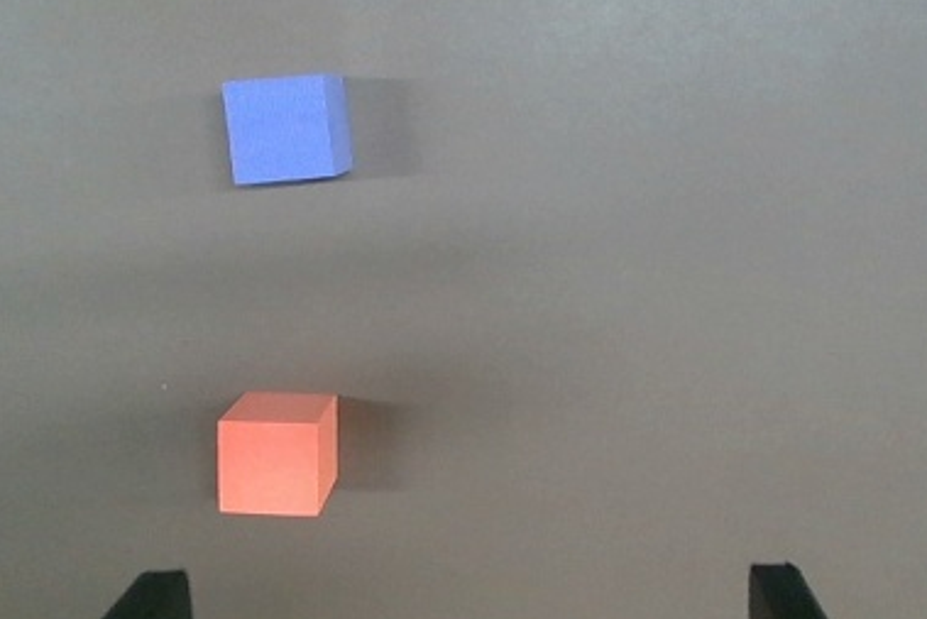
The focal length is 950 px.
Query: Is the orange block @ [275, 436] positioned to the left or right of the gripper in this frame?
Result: Left.
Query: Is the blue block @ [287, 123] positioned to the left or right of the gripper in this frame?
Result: Left.
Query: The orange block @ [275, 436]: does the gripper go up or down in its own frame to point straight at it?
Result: Down.
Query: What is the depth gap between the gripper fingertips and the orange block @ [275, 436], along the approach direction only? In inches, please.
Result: 16.0 in.
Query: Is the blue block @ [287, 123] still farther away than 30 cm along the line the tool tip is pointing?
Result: Yes.
